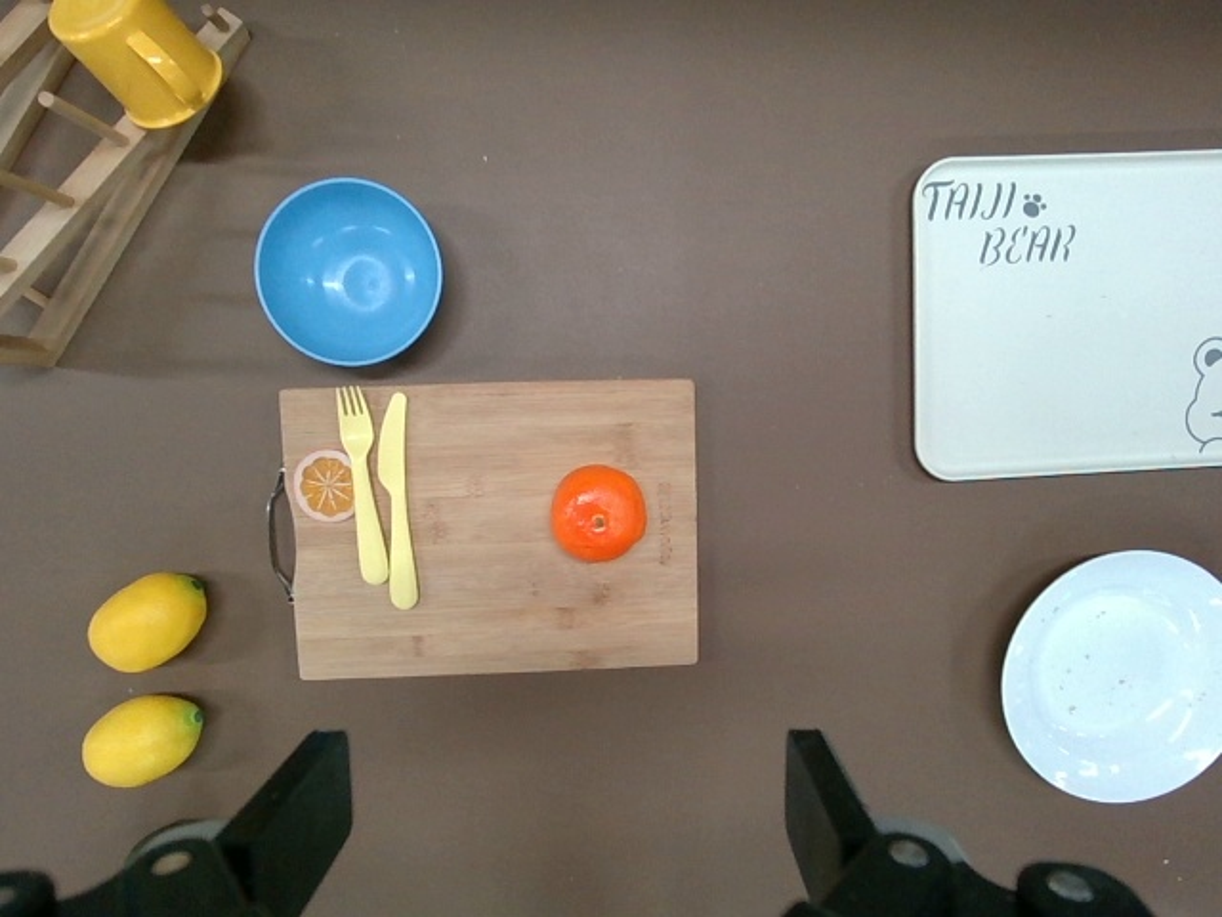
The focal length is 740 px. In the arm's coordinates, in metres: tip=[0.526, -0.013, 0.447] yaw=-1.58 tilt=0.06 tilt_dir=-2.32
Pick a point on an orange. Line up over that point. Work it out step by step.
Orange: pixel (600, 516)
Where the gripper would land: (581, 484)
Gap right in the picture ~ 0.013 m
Gap up in the picture ~ -0.024 m
Picture right, in the arm's axes = (cos(yaw), sin(yaw)) = (cos(-1.58), sin(-1.58)) = (-0.009, -1.000)
Picture up, in the arm's axes = (-sin(yaw), cos(yaw)) = (1.000, -0.009)
Move = gap right * picture right + gap up * picture up = 0.013 * (-0.009, -1.000) + (-0.024) * (1.000, -0.009) = (-0.024, -0.013) m
New position = tip + move = (0.526, -0.013) + (-0.024, -0.013) = (0.502, -0.026) m
Distance to move = sqrt((-0.024)**2 + (-0.013)**2) = 0.027 m
Lined up before the move (within 0.02 m)? 0.027 >= 0.02, so no
